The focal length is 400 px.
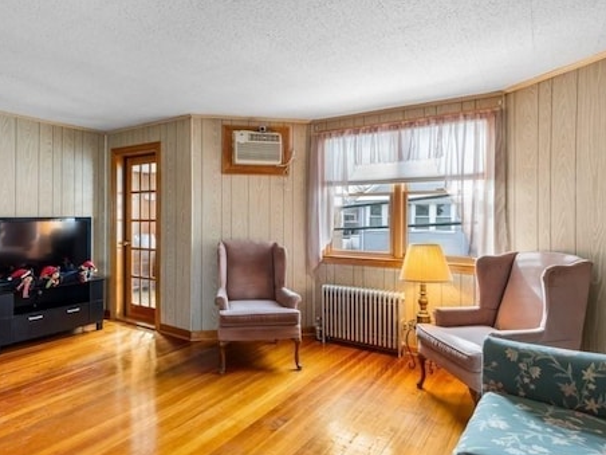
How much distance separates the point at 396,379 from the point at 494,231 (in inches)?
57.3

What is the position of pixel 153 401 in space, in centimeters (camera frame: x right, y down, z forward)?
(-103, 119, 260)

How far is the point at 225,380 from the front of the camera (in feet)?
9.92

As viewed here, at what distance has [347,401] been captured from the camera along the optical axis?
110 inches

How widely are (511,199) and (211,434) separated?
2897 mm

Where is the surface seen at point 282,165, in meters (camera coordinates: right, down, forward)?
(-0.24, -0.65, 4.18)

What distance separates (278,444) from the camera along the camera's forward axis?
7.24ft

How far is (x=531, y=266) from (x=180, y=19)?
9.28 feet

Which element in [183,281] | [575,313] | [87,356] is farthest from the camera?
[183,281]

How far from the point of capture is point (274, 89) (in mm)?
3233

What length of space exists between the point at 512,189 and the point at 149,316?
3.82 m

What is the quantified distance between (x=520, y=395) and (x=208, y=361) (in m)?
2.37

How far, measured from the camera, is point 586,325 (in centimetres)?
294

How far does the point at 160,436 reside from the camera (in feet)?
7.15

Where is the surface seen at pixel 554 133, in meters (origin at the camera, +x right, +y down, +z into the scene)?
(1.81, -0.68, 3.15)

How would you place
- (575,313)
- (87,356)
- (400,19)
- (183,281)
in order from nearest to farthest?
(400,19)
(575,313)
(87,356)
(183,281)

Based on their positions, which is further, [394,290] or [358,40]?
[394,290]

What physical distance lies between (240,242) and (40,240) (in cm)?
208

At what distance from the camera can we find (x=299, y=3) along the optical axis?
1.96m

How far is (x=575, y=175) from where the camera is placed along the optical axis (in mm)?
3013

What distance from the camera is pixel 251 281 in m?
3.84

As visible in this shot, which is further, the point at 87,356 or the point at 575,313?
the point at 87,356

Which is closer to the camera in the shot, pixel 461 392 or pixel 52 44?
pixel 52 44
